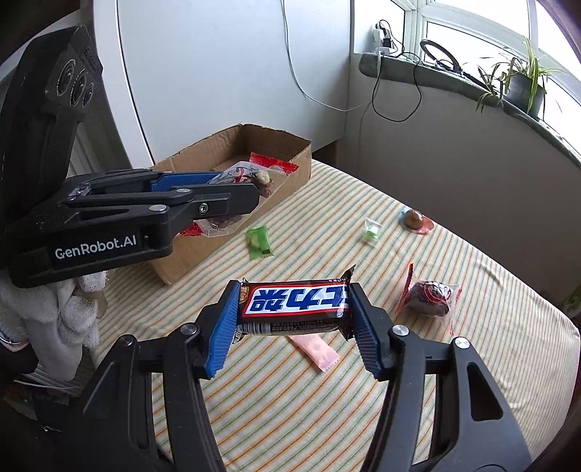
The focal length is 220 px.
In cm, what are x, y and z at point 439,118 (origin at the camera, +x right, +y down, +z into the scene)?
(40.5, -30.5, 45.9)

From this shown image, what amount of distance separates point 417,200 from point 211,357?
747 millimetres

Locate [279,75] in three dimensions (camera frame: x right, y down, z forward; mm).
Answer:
(-28, -350, 422)

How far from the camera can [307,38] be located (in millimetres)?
399

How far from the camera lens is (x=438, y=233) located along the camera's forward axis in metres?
0.259

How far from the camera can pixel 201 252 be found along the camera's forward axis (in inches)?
8.97

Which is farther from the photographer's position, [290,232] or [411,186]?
[411,186]

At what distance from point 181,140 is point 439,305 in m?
0.449

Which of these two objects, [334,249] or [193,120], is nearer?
[334,249]

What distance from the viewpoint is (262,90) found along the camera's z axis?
1.363 ft

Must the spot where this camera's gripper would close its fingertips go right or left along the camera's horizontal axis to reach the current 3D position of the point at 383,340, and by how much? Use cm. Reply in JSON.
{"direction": "right", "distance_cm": 3.2}

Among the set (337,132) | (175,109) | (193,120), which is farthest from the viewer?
(337,132)

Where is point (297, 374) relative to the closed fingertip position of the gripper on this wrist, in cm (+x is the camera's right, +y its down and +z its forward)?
(0.4, 8.5, 2.9)

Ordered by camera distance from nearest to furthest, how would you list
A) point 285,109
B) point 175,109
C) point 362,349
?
point 362,349, point 175,109, point 285,109

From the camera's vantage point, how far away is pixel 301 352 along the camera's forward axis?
6.79 inches

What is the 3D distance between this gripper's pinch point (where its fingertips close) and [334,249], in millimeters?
130

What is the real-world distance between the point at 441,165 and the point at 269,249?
0.578 m

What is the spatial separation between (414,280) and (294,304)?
0.571 feet

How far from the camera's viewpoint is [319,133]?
0.644 meters

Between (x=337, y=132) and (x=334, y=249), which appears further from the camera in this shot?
(x=337, y=132)

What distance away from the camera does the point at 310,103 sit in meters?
0.540

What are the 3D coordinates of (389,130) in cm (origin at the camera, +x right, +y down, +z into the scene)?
(30.2, -30.4, 59.6)

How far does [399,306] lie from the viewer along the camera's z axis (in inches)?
7.23

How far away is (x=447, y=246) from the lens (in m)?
0.243

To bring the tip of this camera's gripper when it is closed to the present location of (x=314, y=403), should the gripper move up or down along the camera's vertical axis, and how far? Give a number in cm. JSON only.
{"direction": "down", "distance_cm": 10.5}

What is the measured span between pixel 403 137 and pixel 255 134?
46.4 centimetres

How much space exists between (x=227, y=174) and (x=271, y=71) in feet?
1.334
